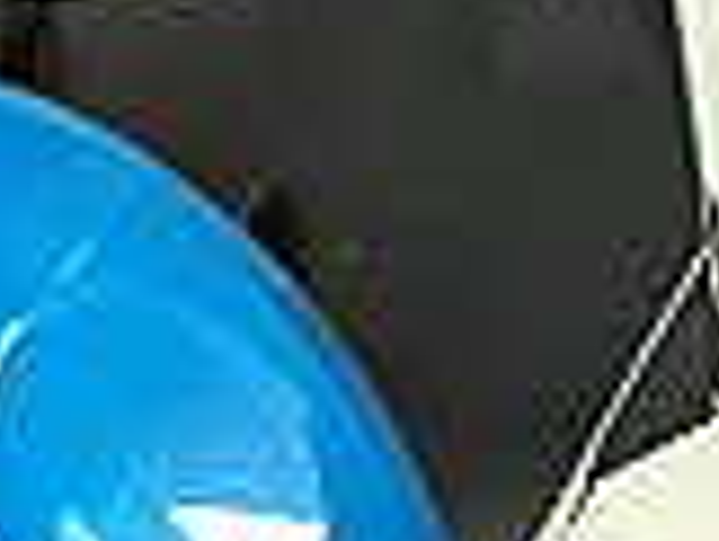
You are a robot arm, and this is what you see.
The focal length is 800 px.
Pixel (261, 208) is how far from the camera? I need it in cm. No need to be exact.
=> Approx. 44 centimeters.
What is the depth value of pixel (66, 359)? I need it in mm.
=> Approx. 185 millimeters.
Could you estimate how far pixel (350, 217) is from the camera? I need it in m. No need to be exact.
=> Approx. 0.43 meters.
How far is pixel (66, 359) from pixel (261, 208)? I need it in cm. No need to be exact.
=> Approx. 26 centimeters.
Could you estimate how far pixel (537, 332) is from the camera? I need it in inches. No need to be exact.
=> Approx. 15 inches.
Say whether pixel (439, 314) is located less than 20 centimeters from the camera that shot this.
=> No.
